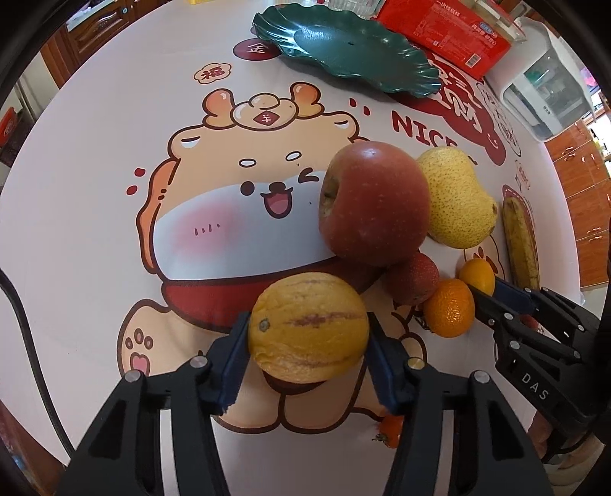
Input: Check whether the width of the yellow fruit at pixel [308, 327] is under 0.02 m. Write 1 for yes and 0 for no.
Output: 0
